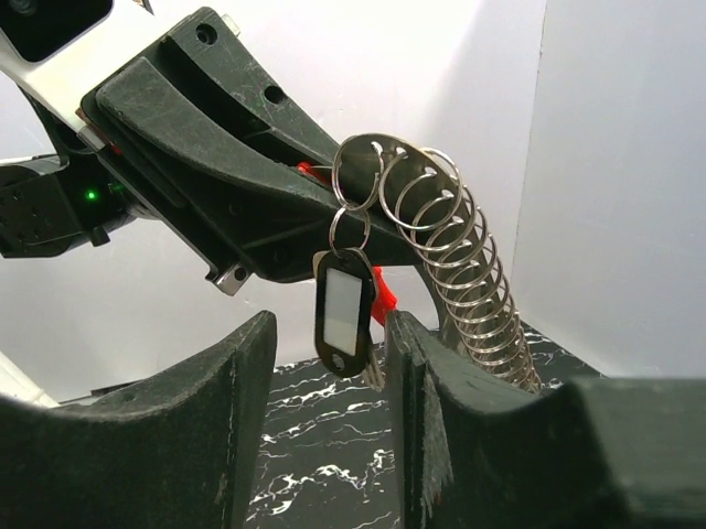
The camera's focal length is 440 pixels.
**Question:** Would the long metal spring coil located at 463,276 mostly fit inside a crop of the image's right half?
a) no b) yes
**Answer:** b

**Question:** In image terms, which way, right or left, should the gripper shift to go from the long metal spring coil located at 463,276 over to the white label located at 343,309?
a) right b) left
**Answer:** b

